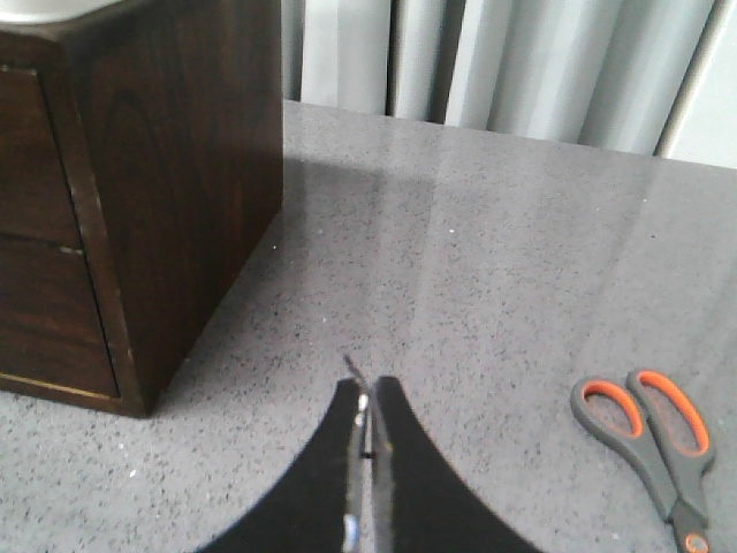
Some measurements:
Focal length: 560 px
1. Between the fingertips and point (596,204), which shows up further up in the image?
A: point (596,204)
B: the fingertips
A
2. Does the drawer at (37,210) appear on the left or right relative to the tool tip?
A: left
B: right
A
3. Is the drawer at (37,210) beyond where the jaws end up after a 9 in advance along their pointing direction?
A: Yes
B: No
B
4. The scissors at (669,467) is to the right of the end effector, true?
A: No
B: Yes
B
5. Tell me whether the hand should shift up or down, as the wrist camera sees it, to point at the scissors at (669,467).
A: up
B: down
B
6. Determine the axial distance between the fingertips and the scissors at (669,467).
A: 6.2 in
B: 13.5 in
A
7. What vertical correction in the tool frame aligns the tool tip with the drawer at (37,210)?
up by 0.3 in
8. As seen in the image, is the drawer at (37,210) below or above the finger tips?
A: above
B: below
A
